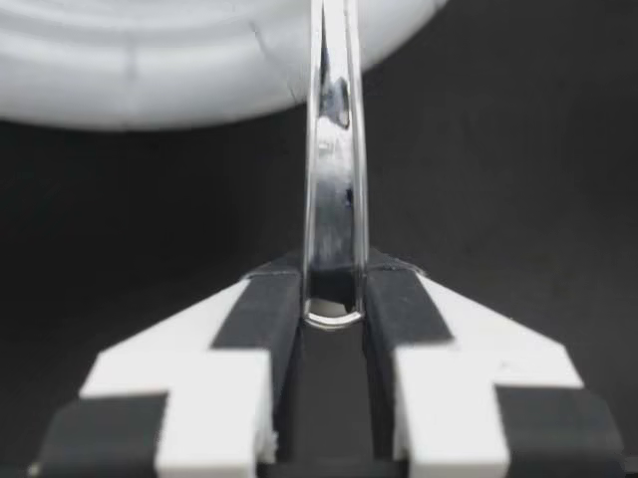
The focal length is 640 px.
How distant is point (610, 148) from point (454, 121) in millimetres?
72

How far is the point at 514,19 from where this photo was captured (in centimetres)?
22.4

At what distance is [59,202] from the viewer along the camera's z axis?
7.13 inches

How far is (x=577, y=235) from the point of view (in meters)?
0.247

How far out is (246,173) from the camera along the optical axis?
0.655ft

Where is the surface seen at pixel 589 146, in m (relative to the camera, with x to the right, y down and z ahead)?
(0.096, -0.034, 0.243)

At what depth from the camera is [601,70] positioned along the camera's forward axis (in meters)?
0.241

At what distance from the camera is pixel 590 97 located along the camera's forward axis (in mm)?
241

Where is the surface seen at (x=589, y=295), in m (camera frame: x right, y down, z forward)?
(0.100, 0.024, 0.253)

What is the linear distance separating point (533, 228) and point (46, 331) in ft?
0.557

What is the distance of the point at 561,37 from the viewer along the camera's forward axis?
232mm

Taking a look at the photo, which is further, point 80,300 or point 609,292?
point 609,292

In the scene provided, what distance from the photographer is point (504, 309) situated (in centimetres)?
23.8

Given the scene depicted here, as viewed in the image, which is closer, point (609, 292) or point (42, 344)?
point (42, 344)

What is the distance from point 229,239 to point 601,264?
14.9 cm

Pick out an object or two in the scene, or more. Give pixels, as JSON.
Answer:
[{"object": "plate", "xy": [150, 69]}, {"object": "fork", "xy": [335, 149]}]

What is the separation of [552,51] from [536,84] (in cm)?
1.4
